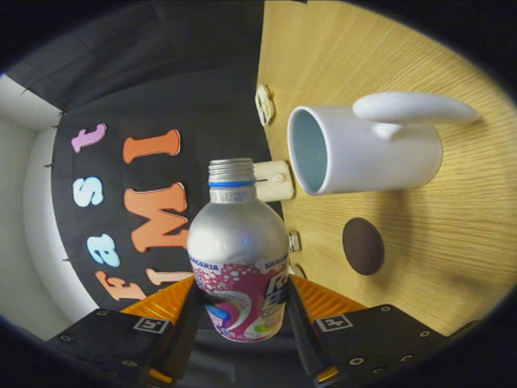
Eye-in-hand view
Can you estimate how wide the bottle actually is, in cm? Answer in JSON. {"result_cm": 5.6}
